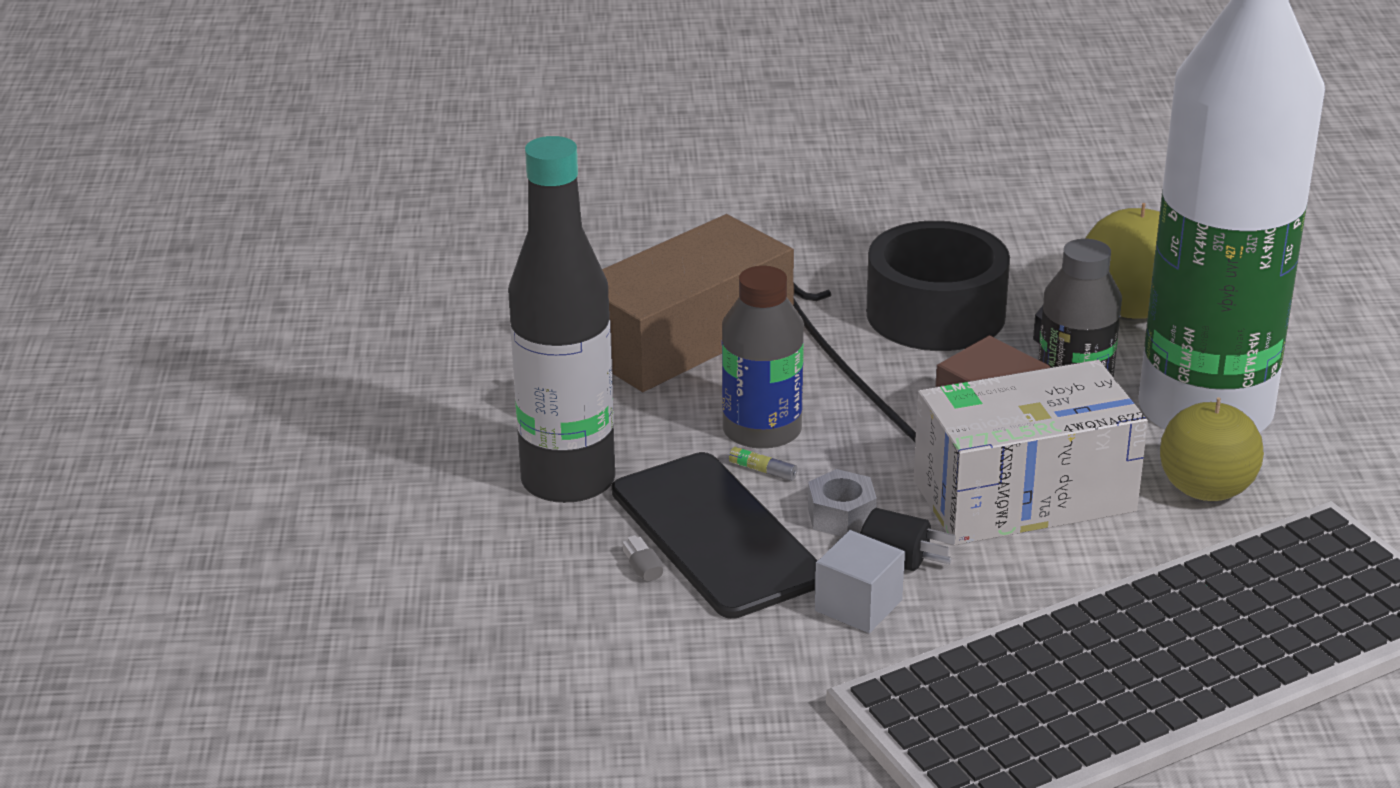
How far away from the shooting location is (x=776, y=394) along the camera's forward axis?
1432mm

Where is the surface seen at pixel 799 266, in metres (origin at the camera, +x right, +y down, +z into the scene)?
(0.072, -0.093, 1.646)

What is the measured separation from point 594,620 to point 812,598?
12.8 centimetres

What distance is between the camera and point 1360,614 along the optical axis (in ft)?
4.20

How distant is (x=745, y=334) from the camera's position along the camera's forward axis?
1.41 metres

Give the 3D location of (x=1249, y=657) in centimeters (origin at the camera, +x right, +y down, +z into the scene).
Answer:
(30.3, 14.5, 125.0)

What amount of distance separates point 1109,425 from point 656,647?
0.993 feet

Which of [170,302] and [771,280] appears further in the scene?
[170,302]

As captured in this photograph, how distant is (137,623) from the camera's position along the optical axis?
1312 millimetres

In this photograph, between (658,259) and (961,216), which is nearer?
(658,259)

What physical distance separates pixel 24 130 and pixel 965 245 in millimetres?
785

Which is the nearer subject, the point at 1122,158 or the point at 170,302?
the point at 170,302

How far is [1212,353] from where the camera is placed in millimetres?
1419

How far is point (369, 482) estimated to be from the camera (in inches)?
56.16

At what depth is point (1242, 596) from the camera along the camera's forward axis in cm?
129.4

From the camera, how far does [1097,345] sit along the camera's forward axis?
4.771 feet

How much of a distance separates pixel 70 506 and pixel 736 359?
425 mm
